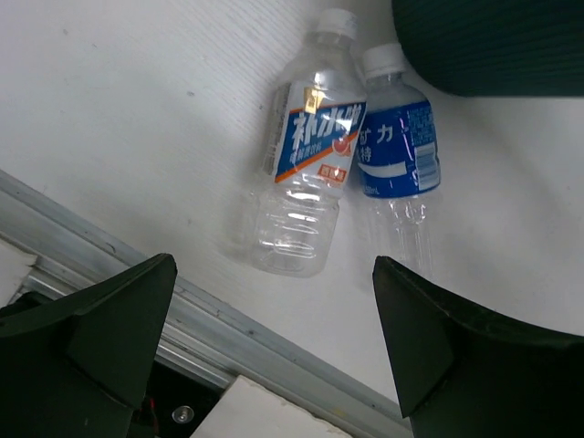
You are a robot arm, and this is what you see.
I'd like to know the distance between the spot at <330, 361> and the spot at <399, 259>. [meters]
Close to 0.129 metres.
What's the distance to the spot at <333, 376> from the camera position? [meters]
Roughly 0.381 metres from the viewpoint.
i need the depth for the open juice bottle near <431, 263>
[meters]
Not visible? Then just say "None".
None
